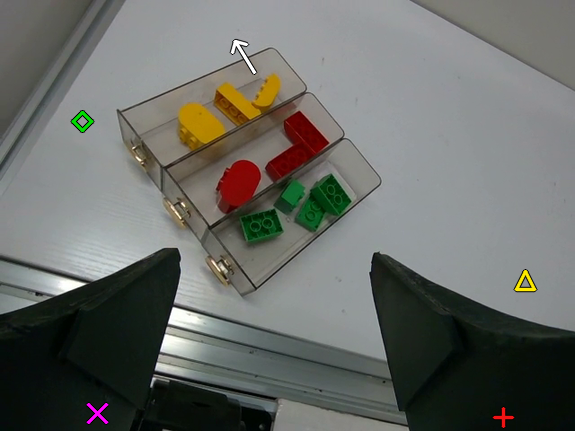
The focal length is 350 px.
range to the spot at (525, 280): 57 cm
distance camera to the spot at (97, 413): 9 cm
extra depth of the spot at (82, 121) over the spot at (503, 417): 35 cm
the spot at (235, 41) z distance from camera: 53 cm
